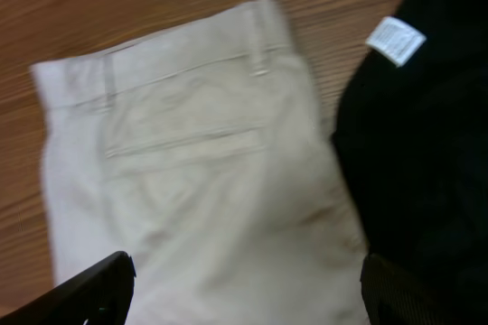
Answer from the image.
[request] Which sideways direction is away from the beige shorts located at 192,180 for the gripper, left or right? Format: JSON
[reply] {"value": "right"}
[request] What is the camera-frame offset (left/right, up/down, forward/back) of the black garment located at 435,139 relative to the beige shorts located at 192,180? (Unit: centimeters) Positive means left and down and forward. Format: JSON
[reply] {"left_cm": -18.6, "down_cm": -3.3, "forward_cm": -6.0}
